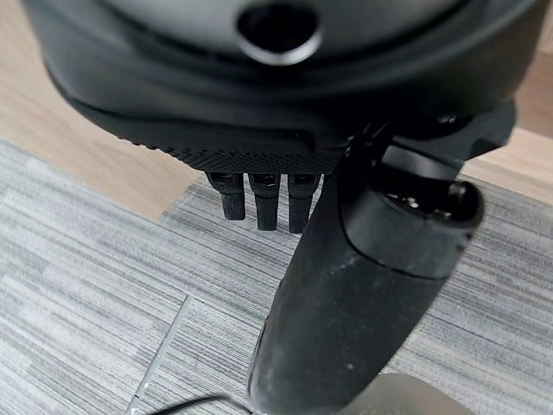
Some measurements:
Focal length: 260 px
Q: Is point <40, 171> in front of point <520, 344>, as seen from the camera?
A: No.
Q: I need to know if point <9, 37> is closer than 50 centimetres to the camera.
A: Yes.
Q: Depth-wise, which is further back, point <183, 194> or point <357, 53>?
A: Point <183, 194>.
Q: is point <101, 240> more distant from the lens than point <21, 91>
A: Yes.
